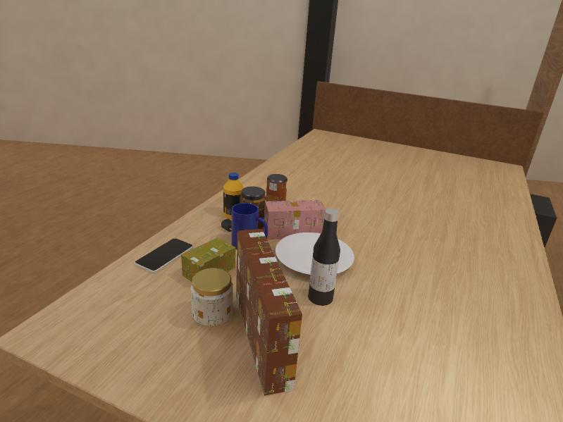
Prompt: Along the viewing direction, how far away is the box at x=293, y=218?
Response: 118.6cm

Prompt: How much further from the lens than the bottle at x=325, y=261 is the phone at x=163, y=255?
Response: 18.3cm

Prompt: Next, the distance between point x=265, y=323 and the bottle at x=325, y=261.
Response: 26.8cm

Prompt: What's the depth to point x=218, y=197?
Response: 143.7cm

